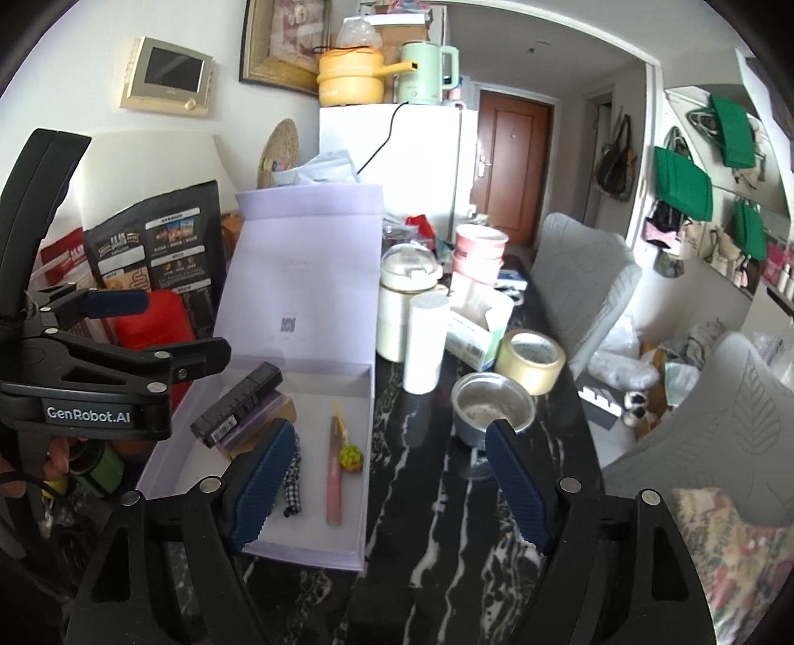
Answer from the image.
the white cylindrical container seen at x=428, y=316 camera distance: 0.338 m.
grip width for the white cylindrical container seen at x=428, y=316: 0.046 m.
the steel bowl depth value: 0.367 m.
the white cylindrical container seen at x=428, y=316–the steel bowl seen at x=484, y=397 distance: 0.128 m.
